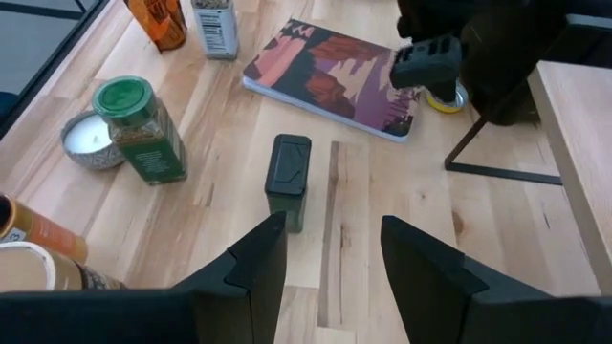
[request] Which way must the camera pan, right or left, for the green-lidded jar to leave the frame without ever passing the middle?
[A] left [B] right
[reply] B
[request] Placing a thin print of this photo face up on a lightbox and looking down, which side would the green-lidded jar appear on: right or left?
[A] left [B] right
[reply] A
